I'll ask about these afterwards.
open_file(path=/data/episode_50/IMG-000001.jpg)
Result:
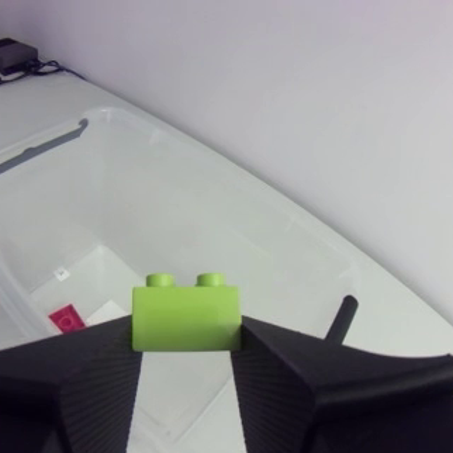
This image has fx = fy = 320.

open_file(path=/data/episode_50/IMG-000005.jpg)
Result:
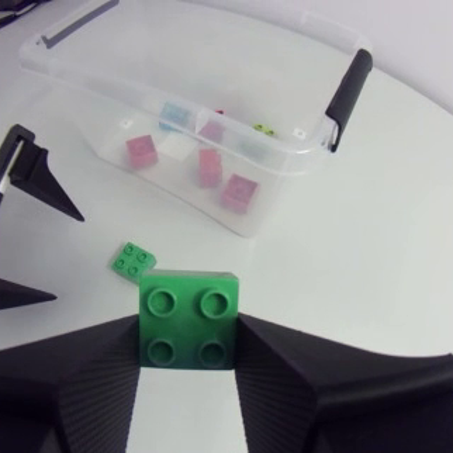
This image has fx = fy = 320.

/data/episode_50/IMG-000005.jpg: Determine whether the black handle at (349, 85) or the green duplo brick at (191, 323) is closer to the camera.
It's the green duplo brick.
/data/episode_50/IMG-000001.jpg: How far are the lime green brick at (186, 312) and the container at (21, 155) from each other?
roughly 231 millimeters
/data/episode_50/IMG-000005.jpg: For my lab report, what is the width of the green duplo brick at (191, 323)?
30 millimeters or so.
